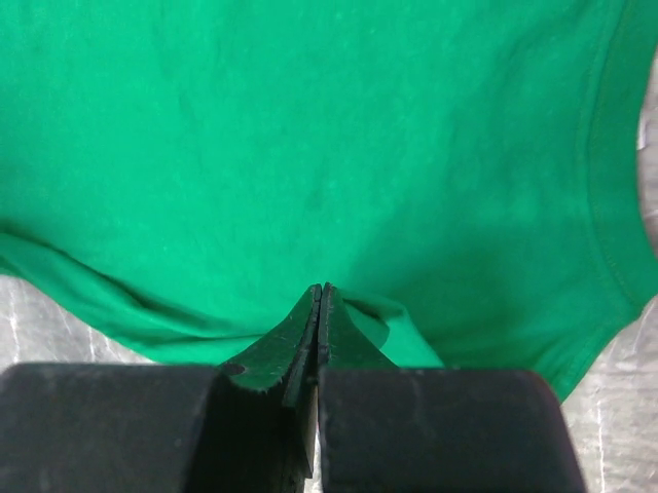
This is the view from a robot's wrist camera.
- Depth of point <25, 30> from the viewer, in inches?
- 12.5 inches
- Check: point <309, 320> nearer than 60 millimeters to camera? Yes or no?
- No
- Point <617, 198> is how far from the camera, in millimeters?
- 202 millimeters
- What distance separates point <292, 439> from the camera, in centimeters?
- 6.2 centimeters
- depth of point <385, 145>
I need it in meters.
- 0.240 meters
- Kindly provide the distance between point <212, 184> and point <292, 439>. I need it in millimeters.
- 261 millimeters
